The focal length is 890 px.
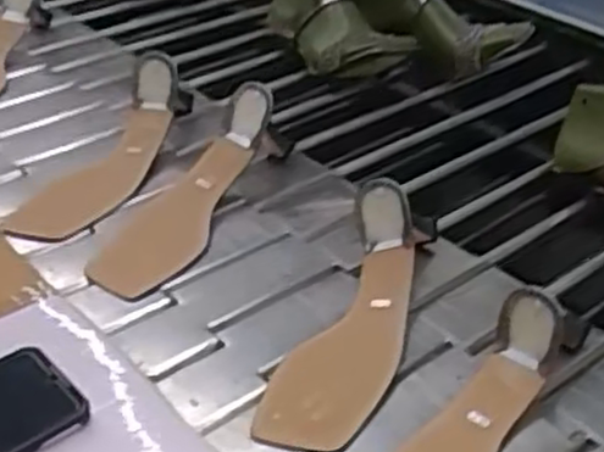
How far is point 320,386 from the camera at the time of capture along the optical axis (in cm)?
60.5

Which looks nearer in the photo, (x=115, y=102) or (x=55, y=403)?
(x=55, y=403)

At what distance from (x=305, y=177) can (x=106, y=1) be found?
22.25 inches

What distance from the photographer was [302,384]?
2.008 ft

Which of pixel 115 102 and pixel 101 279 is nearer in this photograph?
pixel 101 279

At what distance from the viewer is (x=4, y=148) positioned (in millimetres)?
909

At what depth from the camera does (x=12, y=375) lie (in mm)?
554

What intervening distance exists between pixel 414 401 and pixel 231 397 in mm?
126

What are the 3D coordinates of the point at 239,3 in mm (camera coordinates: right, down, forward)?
(-82, -298, 1212)

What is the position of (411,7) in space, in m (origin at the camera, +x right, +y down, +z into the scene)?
(0.126, -0.249, 1.021)

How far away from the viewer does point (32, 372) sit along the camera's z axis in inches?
21.88

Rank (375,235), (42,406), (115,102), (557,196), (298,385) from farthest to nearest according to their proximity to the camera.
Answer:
(115,102)
(557,196)
(375,235)
(298,385)
(42,406)

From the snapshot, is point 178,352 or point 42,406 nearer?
point 42,406

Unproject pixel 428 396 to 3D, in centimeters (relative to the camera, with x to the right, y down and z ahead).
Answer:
(8.8, 11.8, 60.7)

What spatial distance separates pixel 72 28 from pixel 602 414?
799 millimetres

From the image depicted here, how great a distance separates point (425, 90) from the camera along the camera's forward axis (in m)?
1.007

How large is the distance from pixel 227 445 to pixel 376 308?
0.527 ft

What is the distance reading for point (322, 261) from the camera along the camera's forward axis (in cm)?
74.0

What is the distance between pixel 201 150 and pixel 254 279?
18.2cm

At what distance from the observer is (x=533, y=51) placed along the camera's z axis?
1.042 metres

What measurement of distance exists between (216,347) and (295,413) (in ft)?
0.324

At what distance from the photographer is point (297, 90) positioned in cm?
101.4

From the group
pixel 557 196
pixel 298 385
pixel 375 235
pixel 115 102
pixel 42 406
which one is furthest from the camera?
pixel 115 102
